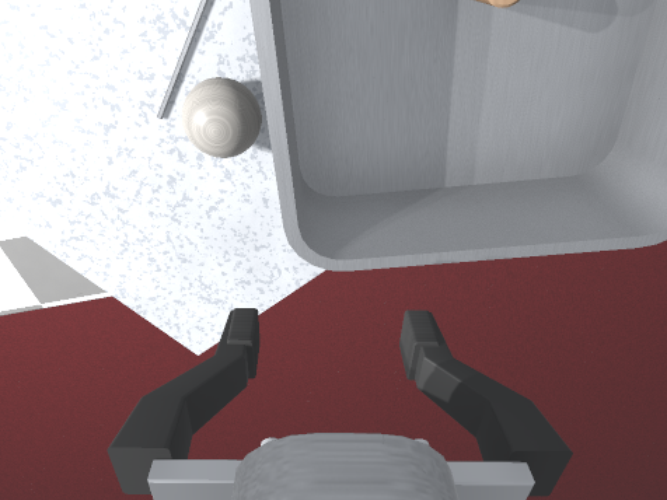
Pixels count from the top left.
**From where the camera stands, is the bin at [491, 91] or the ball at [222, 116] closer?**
ball

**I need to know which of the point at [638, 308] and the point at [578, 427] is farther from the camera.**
point at [578, 427]

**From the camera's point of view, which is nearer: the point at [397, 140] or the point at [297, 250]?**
point at [297, 250]

